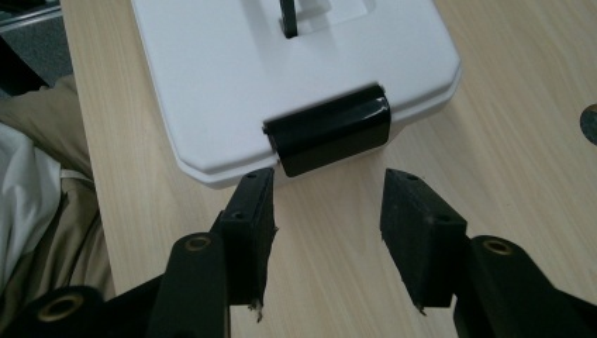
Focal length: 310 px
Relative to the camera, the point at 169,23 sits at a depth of nineteen centimetres.
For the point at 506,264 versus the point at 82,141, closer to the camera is the point at 506,264.
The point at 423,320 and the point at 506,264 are twenty-six centimetres apart.
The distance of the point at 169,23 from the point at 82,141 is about thirty-three centimetres.
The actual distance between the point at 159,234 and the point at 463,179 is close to thirty-one centimetres.
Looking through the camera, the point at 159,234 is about thirty centimetres away.
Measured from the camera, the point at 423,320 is twenty-eight centimetres away.
